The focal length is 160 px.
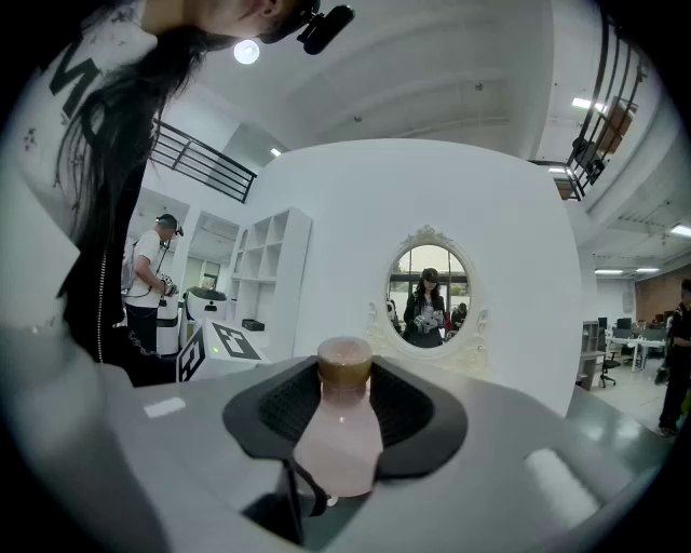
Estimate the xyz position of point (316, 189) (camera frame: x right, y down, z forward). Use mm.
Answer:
(-306, -903, 1562)

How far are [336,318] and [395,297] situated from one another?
1.449 feet

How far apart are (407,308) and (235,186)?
4.029m

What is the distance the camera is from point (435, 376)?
0.227ft

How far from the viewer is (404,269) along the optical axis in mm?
908

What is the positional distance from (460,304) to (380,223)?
2.295 ft

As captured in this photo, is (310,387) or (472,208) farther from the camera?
(472,208)

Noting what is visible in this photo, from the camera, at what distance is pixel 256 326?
1.454m

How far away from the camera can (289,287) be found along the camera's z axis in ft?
4.173

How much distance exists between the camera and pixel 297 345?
1269 millimetres

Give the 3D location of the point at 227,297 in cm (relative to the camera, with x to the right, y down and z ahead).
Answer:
(-150.8, 27.0, 178.9)

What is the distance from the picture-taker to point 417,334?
801mm

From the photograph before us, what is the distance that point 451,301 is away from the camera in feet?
2.422

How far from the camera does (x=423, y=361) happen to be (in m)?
0.720

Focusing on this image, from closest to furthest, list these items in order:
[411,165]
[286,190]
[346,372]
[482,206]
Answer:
[346,372] → [482,206] → [411,165] → [286,190]

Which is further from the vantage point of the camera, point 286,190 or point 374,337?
point 286,190

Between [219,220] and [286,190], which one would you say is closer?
[286,190]

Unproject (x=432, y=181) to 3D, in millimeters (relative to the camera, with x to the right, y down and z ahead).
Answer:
(561, -615, 902)

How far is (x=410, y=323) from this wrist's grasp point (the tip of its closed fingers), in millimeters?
837

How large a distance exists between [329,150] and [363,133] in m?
2.189

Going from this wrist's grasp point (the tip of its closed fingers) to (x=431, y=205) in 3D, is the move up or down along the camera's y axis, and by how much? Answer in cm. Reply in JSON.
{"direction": "up", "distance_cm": 48.4}

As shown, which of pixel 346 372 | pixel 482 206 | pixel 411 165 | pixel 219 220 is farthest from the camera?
pixel 219 220

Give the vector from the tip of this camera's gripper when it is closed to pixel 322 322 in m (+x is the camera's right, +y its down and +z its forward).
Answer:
(-0.171, 0.289, 1.067)

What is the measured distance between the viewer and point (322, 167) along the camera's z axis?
1.620 m

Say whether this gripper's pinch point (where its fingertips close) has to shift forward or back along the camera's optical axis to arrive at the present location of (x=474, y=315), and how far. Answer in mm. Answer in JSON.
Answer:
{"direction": "forward", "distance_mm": 533}

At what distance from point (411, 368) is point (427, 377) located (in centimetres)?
1.1

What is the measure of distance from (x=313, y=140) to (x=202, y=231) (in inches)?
133.74
